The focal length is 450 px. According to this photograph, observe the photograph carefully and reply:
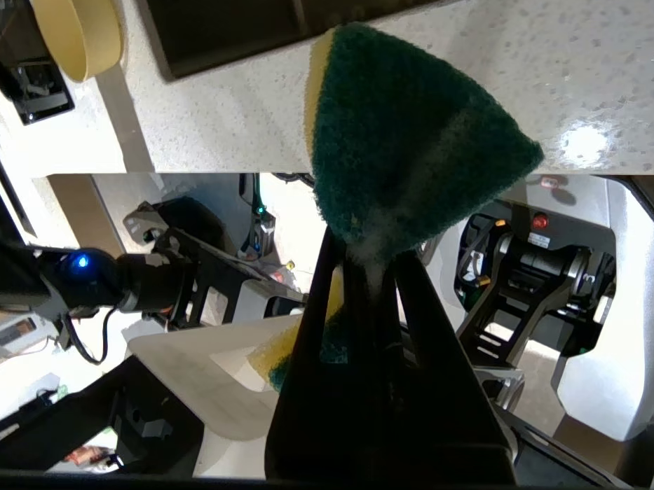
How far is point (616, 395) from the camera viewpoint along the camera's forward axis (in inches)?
36.94

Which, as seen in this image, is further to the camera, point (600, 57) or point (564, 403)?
point (564, 403)

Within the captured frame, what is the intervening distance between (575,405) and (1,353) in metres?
2.209

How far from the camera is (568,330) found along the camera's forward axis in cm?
107.9

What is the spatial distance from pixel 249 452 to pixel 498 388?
606 mm

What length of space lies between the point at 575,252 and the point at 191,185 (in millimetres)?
1878

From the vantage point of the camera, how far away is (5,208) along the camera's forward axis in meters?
1.225

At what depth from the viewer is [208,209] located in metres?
2.265

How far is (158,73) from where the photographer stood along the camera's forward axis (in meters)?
0.482

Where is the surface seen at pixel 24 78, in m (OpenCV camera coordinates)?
(-0.633, -0.348, 0.926)

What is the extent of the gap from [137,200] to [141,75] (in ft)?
8.378

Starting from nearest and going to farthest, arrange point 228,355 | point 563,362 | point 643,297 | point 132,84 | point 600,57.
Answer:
point 600,57 < point 228,355 < point 132,84 < point 643,297 < point 563,362

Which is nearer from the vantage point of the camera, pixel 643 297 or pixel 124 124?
pixel 124 124

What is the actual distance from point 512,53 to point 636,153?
7.9 cm

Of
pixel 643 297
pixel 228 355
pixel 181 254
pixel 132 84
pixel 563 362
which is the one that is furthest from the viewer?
pixel 563 362

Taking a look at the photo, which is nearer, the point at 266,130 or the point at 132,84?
the point at 266,130

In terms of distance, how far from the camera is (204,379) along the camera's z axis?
0.322 metres

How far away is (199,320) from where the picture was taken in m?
0.660

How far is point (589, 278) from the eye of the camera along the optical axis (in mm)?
961

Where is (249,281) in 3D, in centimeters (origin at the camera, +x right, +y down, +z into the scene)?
(-10.3, 4.8, 58.6)

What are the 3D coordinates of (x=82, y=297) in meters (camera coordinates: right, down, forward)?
(-0.292, 0.062, 0.529)

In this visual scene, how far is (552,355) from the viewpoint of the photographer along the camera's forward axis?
1138 millimetres

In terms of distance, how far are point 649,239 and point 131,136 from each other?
2.798 feet
